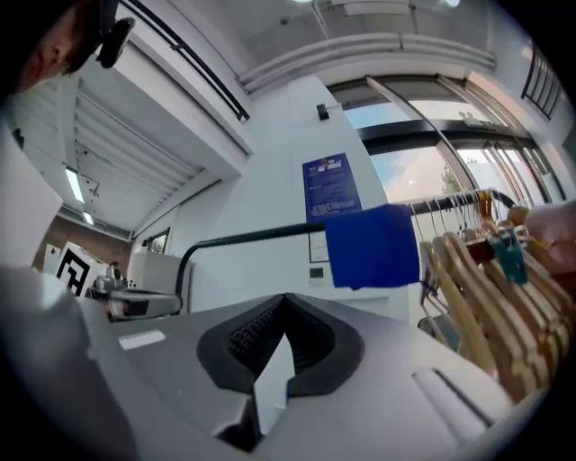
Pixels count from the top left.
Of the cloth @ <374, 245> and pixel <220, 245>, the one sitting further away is pixel <220, 245>.
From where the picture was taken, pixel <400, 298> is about forty-five centimetres away.
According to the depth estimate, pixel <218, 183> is one hundred thirty-seven centimetres from the camera.
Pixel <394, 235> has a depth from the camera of eighteen centimetres.
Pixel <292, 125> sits one hundred fifteen centimetres from the camera.
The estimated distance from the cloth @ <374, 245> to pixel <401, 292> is fifty centimetres.
